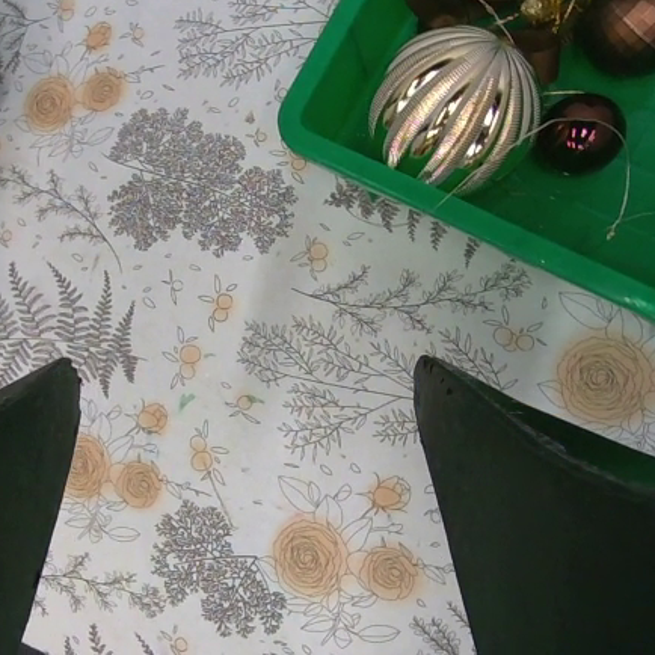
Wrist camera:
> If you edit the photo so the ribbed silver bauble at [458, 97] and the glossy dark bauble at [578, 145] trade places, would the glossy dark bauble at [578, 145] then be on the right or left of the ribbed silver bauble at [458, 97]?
Left
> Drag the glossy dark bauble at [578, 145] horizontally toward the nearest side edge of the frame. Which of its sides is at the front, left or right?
Right
